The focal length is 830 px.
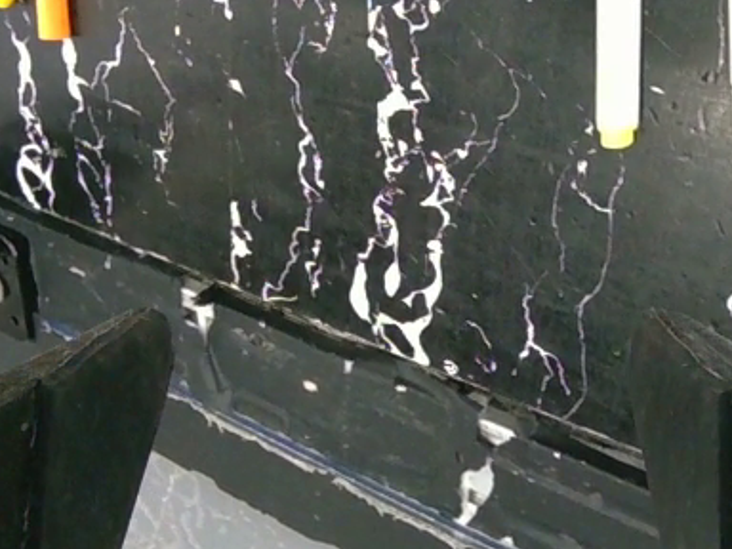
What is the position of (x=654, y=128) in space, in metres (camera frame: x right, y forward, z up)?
(0.090, 0.248, 0.045)

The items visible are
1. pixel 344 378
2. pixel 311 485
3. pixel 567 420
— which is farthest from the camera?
pixel 311 485

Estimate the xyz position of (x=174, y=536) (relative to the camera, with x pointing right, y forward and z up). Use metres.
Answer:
(-0.112, 0.512, -0.155)

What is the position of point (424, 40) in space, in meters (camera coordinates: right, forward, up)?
(0.020, 0.280, 0.080)

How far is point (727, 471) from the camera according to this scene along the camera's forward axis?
99 mm

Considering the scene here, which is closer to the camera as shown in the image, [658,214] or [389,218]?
[658,214]

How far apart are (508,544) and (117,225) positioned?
0.237 m

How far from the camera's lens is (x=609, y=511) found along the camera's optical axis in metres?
0.326

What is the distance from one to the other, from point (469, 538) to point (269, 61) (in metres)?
0.221

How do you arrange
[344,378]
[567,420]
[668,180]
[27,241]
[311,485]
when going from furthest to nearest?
[27,241] → [311,485] → [344,378] → [567,420] → [668,180]

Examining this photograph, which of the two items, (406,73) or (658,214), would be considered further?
(406,73)

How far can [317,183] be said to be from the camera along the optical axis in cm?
33.4

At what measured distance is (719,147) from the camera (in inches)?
9.43

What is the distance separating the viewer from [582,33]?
0.248 meters

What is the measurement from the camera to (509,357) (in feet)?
1.040

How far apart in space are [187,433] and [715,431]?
384mm

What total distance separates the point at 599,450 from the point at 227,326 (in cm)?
18.6

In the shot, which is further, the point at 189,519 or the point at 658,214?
the point at 189,519

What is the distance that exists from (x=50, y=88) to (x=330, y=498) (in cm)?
23.7

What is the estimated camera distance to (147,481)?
0.499 metres

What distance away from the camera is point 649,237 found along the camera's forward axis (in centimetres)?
26.4

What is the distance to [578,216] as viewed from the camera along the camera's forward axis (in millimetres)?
275

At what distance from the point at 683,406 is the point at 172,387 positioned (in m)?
0.361
